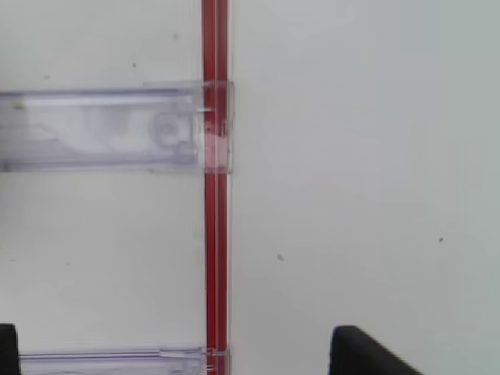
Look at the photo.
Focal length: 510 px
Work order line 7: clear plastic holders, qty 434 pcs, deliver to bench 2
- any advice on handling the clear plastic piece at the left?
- Grip it gently and avoid bending it, since clear plastic can scratch or crack.
- Align with the red strip seen at (214, 197): left or right?
- Right
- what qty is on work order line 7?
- 434 pcs
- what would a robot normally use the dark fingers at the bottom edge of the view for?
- They're normally used to grip and hold objects.
- How far does the TCP still need to travel forward to reach the level of the red strip seen at (214, 197), in centimeters?
- 12.2 cm
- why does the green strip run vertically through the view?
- The strip running vertically is red, not green.
